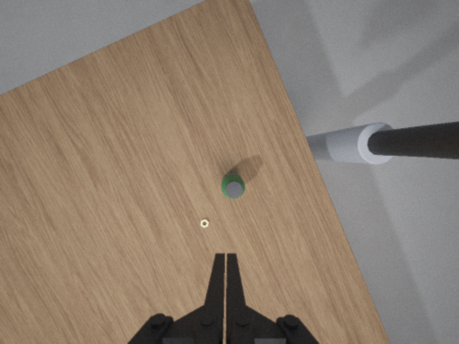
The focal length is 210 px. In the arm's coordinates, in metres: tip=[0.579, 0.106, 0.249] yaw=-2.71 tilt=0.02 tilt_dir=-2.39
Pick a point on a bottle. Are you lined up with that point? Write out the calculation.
Bottle: pixel (232, 185)
Spot straight below the gripper: (223, 187)
Gap right in the image ≈ 0.015 m
Gap up in the image ≈ 0.007 m
Image right, in the arm's axes = (cos(yaw), sin(yaw)) = (cos(-2.71), sin(-2.71)) = (-0.908, -0.418)
Image up, in the arm's axes = (-sin(yaw), cos(yaw)) = (0.418, -0.908)
Move = gap right × image right + gap up × image up = 0.015 × (-0.908, -0.418) + 0.007 × (0.418, -0.908) = (-0.011, -0.013) m
Target = tip + move = (0.579, 0.106) + (-0.011, -0.013) = (0.568, 0.093) m
Distance to move = √((-0.011)² + (-0.013)²) = 0.017 m
Lined up (within 0.02 m)? 0.017 < 0.02, so yes
